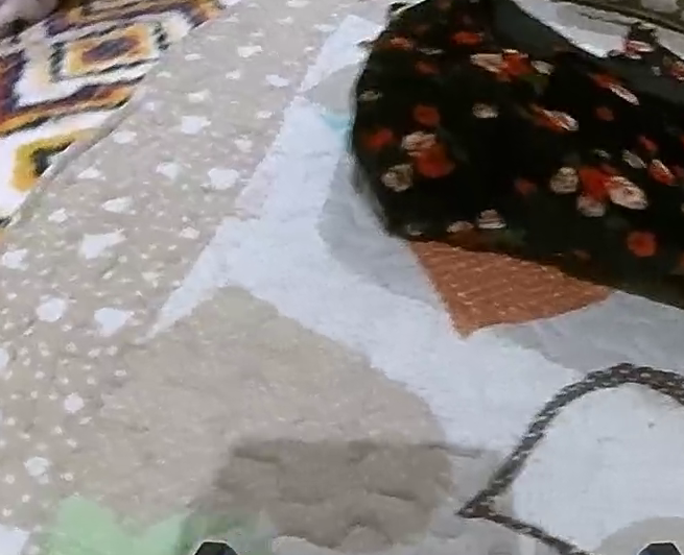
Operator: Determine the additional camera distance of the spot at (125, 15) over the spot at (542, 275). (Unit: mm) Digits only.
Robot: 158
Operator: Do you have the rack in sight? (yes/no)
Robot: no
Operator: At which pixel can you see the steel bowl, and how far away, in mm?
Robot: not in view
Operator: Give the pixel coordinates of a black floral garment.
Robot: (549, 153)
